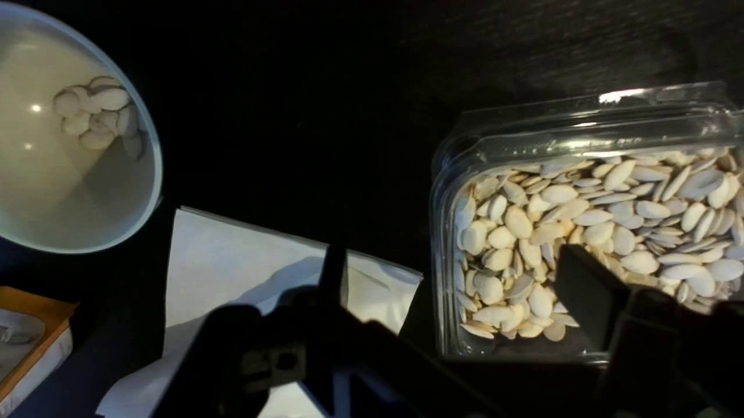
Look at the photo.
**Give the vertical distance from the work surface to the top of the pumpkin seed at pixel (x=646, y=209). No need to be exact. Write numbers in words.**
Forty-seven millimetres.

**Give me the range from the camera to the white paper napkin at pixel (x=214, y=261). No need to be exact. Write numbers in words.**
Two hundred ninety-two millimetres.

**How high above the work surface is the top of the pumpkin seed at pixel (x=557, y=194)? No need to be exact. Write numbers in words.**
Forty-eight millimetres.

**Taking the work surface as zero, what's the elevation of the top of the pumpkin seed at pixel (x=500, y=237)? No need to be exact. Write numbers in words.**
Forty-nine millimetres.

